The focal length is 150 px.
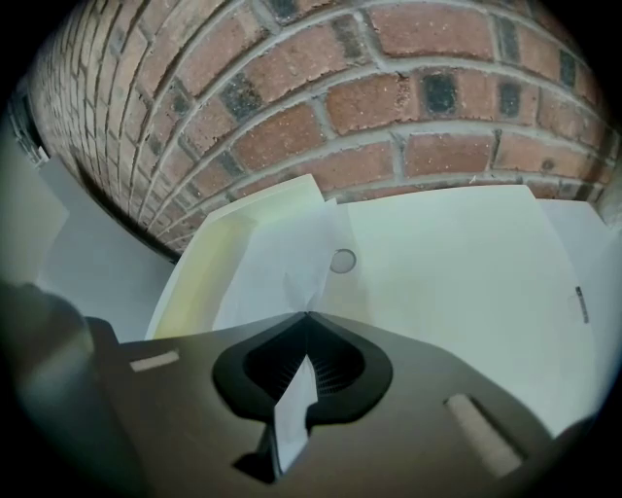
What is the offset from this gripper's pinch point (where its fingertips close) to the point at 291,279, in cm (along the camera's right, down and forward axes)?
(-1.4, -1.3, 5.2)

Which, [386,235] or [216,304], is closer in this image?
[386,235]

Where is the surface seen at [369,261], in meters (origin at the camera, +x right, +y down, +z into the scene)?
(0.060, 0.017, 0.139)

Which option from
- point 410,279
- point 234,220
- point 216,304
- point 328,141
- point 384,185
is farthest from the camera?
point 234,220

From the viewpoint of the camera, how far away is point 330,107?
0.347 feet

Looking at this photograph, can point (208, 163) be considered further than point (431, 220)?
Yes

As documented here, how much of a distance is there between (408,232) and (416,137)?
0.098 m

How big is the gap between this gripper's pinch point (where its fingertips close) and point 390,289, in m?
0.079

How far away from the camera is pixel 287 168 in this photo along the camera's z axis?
0.563ft

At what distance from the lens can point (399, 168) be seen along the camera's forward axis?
0.457 ft

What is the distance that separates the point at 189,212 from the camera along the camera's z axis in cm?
29.7

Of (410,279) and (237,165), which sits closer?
(410,279)

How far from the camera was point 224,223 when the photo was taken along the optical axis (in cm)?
24.5

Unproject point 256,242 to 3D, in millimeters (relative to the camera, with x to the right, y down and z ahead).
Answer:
(-88, -2, 232)

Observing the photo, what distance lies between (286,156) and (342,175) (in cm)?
7.1

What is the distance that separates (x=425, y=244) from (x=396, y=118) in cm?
12.3

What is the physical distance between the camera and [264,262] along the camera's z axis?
0.647ft

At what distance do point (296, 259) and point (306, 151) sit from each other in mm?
124

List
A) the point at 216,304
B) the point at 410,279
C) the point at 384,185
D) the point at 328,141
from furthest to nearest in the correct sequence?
the point at 216,304 > the point at 384,185 > the point at 328,141 > the point at 410,279

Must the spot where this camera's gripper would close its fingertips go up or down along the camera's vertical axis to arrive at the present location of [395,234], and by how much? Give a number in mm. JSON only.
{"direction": "up", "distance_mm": 62}

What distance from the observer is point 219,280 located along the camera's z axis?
212 mm

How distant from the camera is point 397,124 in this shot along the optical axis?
10.4cm

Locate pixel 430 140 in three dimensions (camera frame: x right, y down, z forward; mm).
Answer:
(120, -103, 104)

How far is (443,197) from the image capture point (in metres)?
0.133

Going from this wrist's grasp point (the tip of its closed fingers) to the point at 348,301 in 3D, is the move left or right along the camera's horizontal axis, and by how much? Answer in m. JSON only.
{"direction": "right", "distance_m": 0.043}

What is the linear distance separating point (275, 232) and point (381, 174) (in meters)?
0.166

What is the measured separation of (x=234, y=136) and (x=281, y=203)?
4.27 inches
